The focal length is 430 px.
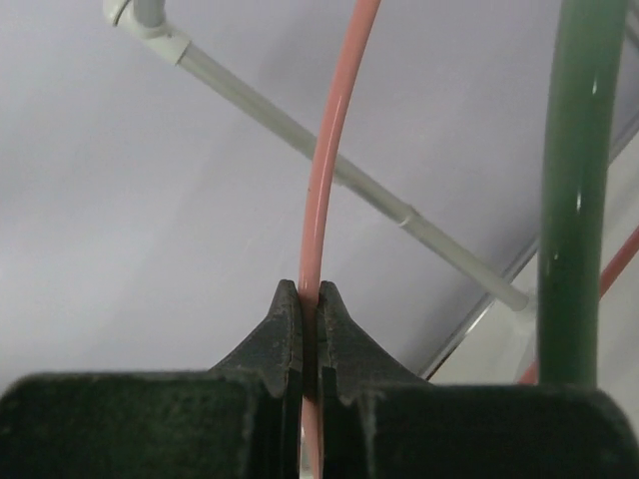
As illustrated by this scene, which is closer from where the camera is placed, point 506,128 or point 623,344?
point 623,344

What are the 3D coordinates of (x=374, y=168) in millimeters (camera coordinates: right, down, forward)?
(77, -100, 603)

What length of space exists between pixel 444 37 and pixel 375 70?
0.100 metres

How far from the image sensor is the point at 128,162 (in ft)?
1.745

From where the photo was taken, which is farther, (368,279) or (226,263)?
(368,279)

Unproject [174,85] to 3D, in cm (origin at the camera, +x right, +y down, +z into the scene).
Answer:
(-17.4, -18.4, 51.1)

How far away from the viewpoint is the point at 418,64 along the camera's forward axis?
562mm

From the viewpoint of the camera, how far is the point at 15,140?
1.630ft

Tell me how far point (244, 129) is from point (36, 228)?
0.290 m

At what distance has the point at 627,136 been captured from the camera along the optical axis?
1.997 feet

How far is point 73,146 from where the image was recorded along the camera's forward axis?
51.2cm

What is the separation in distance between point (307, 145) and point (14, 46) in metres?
0.353

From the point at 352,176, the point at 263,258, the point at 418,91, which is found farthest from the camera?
the point at 263,258

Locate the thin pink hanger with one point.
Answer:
[326,151]

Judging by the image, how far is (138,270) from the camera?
1.920 ft

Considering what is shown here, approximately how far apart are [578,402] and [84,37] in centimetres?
57.7

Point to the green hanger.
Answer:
[579, 151]

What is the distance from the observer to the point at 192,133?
0.536 m

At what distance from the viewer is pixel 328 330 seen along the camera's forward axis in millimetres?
97
